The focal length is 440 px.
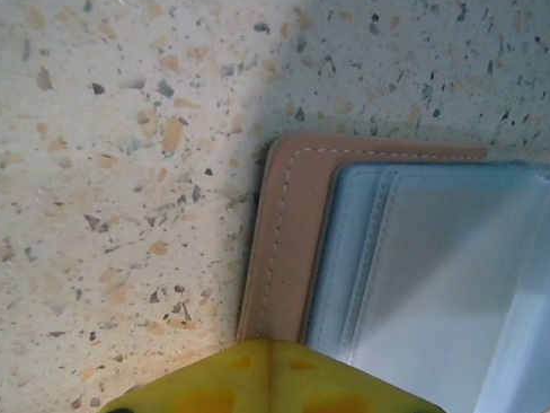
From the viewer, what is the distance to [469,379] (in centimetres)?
12.6

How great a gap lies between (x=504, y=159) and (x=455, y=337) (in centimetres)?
4.8

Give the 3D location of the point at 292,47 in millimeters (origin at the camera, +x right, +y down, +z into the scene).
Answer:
(3, -28, 77)

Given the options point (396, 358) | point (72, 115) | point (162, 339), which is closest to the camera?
point (72, 115)

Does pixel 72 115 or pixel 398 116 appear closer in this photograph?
pixel 72 115

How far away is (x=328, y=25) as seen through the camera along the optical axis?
0.258 feet

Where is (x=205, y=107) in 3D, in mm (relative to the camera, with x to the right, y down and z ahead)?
(-12, -16, 72)

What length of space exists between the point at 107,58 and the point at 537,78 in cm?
10.7

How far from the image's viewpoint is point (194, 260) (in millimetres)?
81

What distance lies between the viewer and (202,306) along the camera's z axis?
0.085 meters

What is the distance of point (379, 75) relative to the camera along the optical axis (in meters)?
0.088

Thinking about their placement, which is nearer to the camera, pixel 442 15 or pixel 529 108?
pixel 442 15

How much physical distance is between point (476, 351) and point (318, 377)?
2.78 inches

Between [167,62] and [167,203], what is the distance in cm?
2.3

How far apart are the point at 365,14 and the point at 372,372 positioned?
0.077m

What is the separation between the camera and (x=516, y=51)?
0.107 metres

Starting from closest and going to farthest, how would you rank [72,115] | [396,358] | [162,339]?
[72,115], [162,339], [396,358]

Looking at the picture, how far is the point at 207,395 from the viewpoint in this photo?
0.230 feet

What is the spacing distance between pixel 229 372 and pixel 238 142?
40mm

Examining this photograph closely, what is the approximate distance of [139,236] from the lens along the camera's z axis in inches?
2.91

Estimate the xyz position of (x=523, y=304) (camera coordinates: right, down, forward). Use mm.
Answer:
(72, 28, 129)

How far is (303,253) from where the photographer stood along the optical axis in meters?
0.086
